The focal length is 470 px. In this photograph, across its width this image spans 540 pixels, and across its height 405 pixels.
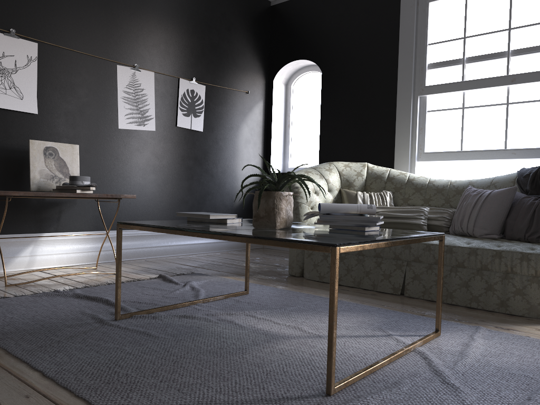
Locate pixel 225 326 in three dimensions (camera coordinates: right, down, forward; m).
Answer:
(-0.24, 0.63, 2.58)

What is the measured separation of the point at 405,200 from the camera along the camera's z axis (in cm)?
461

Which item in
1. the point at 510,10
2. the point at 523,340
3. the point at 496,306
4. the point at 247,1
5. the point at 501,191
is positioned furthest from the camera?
the point at 247,1

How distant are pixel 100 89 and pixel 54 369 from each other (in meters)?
3.53

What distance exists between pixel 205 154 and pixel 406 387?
14.7ft

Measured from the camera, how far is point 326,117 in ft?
19.9

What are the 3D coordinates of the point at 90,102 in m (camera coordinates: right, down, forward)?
(-1.80, -1.09, 4.67)

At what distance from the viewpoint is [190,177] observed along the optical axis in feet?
18.7

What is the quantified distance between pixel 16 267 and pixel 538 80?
16.7 ft

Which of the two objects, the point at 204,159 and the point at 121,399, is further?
the point at 204,159

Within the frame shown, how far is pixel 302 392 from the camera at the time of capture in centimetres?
174

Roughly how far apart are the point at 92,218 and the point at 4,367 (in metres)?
2.99

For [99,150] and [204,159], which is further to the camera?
[204,159]

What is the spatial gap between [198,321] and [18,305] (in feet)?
3.87

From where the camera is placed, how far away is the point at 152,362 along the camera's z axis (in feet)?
6.55

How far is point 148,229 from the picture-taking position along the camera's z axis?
8.00 feet

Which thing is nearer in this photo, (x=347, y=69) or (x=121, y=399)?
(x=121, y=399)

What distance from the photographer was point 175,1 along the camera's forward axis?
17.7ft

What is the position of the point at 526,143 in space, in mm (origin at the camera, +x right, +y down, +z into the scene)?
(2492, -663, 4550)

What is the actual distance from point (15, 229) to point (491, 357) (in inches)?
154

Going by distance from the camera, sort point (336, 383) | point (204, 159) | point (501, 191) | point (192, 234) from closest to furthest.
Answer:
point (336, 383)
point (192, 234)
point (501, 191)
point (204, 159)

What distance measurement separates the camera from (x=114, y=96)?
4871mm

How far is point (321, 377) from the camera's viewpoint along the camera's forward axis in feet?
6.19
